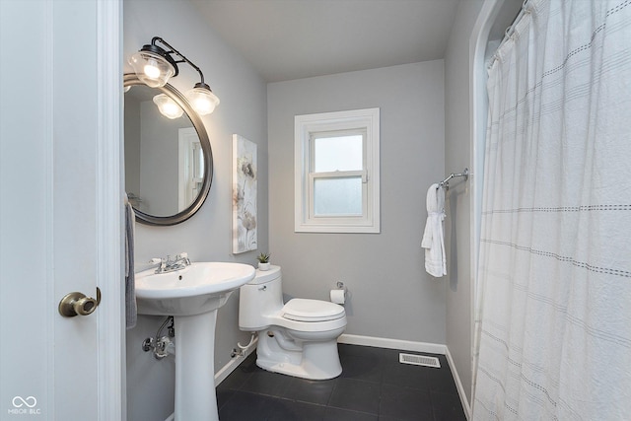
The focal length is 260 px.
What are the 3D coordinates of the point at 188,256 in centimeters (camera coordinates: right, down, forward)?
(-75, 27, 153)

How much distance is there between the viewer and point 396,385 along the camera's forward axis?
1.73 meters

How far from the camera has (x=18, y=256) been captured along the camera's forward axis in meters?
0.56

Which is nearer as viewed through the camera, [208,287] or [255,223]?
[208,287]

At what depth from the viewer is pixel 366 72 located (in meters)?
2.31

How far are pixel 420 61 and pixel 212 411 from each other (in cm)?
282

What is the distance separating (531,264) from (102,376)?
130cm

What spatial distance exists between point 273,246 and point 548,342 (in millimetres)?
2081

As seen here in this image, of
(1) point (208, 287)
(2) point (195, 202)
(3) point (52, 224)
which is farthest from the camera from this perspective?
(2) point (195, 202)

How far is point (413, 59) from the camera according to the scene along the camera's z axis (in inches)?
84.7

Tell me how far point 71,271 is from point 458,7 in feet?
7.43

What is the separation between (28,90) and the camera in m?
0.57

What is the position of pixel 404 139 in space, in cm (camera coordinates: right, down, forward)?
(77, -62, 223)

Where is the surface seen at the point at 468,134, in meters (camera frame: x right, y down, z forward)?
(0.83, -0.41, 1.39)

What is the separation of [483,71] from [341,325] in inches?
68.0

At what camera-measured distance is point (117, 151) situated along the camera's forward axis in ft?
2.45

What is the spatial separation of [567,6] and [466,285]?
49.4 inches

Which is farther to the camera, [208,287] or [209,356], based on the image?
[209,356]

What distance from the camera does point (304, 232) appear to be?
8.00 ft

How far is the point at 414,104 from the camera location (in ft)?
7.24

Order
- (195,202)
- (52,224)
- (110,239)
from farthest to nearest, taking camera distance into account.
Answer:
(195,202) > (110,239) > (52,224)

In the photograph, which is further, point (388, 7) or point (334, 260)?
point (334, 260)

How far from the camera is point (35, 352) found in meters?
0.58
